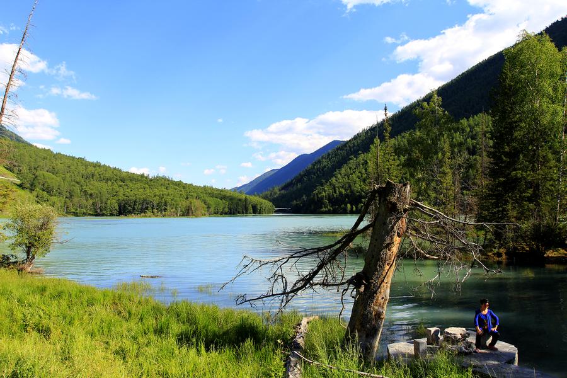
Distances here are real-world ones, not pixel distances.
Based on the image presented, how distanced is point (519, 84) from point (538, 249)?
1542cm

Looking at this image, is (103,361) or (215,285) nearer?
(103,361)

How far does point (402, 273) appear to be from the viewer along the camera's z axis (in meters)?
27.7

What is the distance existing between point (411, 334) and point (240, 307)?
8.44m

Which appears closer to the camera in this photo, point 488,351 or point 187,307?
point 488,351

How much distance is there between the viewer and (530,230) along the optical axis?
96.3 ft

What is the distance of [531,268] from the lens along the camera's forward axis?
27391 mm

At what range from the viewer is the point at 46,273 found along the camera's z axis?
27.3m

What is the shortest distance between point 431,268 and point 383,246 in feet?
82.0

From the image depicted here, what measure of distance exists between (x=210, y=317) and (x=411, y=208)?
7.72m

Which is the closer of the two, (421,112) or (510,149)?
(510,149)

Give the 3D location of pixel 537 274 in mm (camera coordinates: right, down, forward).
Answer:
(17537, 5904, 24750)

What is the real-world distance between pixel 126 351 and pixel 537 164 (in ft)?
118

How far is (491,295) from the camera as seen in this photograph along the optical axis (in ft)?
63.7

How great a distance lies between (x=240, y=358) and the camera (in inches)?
303

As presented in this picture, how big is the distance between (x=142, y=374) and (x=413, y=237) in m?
6.14

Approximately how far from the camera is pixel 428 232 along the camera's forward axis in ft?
25.1

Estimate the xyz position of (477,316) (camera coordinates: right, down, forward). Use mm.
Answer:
(4851, 3194, 8961)

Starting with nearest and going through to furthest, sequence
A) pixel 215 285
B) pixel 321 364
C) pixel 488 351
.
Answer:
pixel 321 364 → pixel 488 351 → pixel 215 285

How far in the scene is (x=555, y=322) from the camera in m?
14.1

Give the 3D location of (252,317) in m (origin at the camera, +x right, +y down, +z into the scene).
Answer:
(-1.06, 4.43, 12.38)

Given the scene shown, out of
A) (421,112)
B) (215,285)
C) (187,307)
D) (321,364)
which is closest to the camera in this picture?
(321,364)

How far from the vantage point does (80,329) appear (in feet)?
30.0
